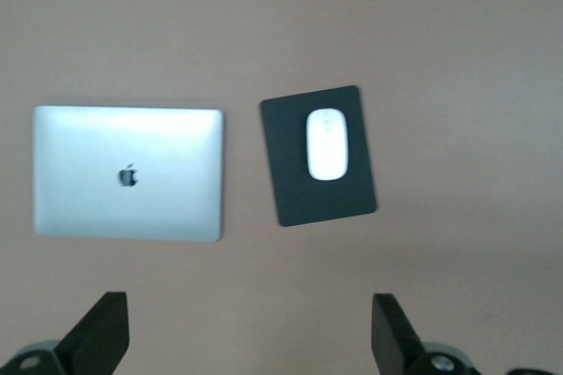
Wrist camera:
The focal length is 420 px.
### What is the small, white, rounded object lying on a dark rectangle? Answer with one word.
Mouse

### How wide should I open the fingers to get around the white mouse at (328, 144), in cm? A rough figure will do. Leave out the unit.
6

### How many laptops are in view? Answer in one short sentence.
There is one laptop in view.

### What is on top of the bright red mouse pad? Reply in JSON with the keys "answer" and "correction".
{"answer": "a white computer mouse", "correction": "The mouse pad is dark, nearly black, not bright red."}

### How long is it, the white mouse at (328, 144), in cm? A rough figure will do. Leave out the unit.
11

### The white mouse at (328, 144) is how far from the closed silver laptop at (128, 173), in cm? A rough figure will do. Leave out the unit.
32

